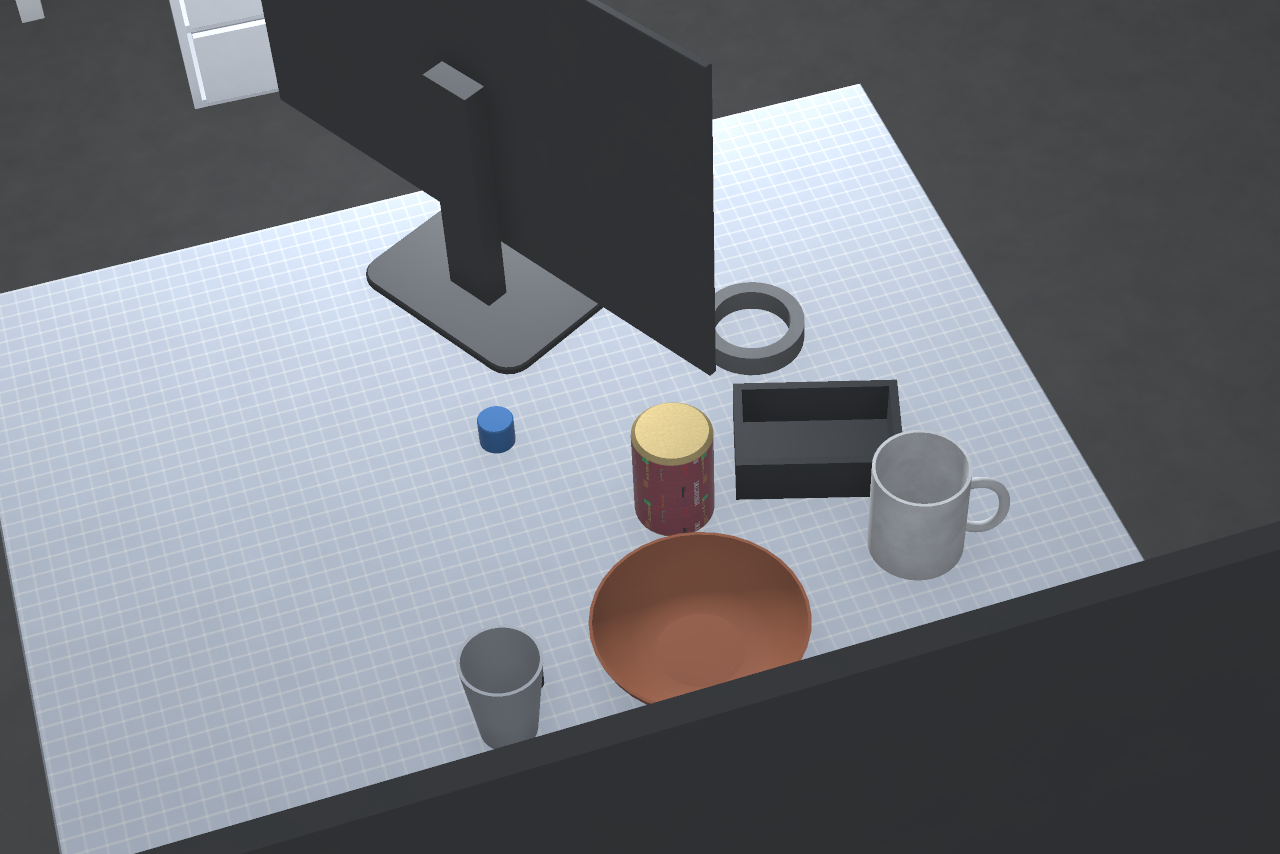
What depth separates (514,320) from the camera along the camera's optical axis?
230.8 centimetres

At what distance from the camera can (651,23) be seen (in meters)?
3.83

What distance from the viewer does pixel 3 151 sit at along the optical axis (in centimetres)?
368.0

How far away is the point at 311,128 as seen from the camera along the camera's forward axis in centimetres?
369.1

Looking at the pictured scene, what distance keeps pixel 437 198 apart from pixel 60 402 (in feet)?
1.38

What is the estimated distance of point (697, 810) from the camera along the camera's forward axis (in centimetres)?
143.7

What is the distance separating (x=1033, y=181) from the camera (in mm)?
3556

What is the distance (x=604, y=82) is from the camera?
1991 mm

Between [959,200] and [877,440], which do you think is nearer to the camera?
[877,440]

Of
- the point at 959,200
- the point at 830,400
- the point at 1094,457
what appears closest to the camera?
the point at 830,400

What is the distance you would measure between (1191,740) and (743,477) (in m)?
0.65

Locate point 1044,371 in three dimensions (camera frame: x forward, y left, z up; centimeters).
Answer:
(330.0, -57.4, 7.9)

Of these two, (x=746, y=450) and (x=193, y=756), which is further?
(x=746, y=450)

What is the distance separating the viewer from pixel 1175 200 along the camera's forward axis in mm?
3518

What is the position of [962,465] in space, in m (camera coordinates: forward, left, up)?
(2.063, -0.286, -0.034)

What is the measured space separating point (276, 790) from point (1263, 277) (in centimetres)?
195.7

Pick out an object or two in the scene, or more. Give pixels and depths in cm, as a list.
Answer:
- cup (502, 672): 198.9 cm
- can (673, 468): 205.7 cm

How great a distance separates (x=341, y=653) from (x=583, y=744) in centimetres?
74.4
